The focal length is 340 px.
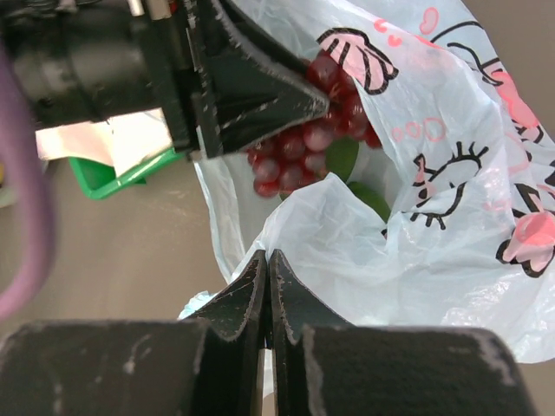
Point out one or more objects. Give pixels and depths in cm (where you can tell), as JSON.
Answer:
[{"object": "dark green fruit", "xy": [372, 198]}, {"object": "grapes", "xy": [299, 146], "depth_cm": 23.9}, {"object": "bag", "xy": [434, 173]}]

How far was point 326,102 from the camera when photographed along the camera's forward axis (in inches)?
8.54

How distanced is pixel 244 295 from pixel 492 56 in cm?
37.2

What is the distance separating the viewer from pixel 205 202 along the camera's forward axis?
16.55 inches

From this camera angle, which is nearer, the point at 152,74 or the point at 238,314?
the point at 238,314

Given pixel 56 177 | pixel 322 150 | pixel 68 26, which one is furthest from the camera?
pixel 56 177

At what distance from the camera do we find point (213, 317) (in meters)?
0.077

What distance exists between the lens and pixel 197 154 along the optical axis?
19.8cm

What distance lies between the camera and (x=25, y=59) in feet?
0.485

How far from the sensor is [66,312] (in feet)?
1.543

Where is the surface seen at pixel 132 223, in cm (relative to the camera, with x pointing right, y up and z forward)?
(-18.9, -1.6, 44.1)

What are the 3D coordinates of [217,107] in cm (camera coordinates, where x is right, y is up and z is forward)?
(-3.2, 5.5, 18.1)

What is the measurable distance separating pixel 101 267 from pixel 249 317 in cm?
44.5

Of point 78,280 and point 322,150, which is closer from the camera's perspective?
point 322,150

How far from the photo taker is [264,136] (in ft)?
0.693

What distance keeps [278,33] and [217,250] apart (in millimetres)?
197

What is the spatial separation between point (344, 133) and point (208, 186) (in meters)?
0.135

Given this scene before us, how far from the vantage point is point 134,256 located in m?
0.443
